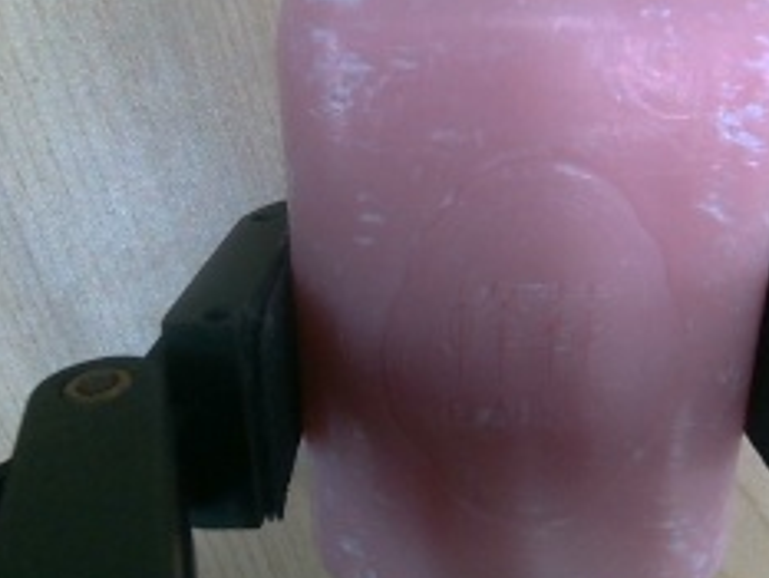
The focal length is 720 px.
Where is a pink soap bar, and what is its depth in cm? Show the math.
Pixel: (533, 279)
Opposite edges: (295, 278), (767, 285)
Apparent size = √((767 − 295)² + (285 − 278)²) = 472 px
Actual size ≈ 5.3 cm
Depth = focal length × actual size / apparent size = 720 × 5.3 / 472 = 8.1 cm
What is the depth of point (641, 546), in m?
0.087
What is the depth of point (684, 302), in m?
0.078
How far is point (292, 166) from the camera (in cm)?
7.6
